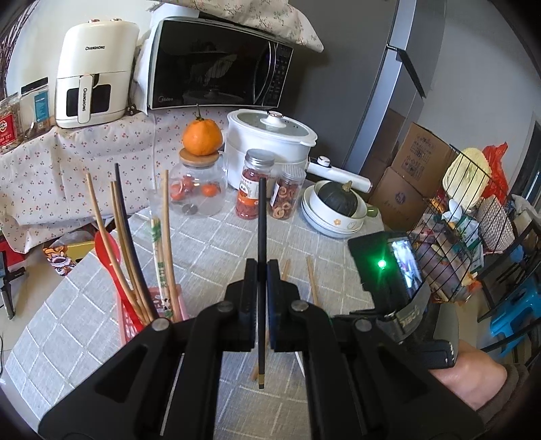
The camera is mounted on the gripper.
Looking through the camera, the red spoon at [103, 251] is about 154mm away.
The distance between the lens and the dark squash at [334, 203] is 436mm.
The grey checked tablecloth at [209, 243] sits 387mm from the camera.
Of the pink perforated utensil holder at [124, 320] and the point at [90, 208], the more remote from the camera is the point at [90, 208].
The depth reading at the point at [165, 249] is 181mm.
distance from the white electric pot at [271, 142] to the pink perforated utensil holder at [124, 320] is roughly 406mm
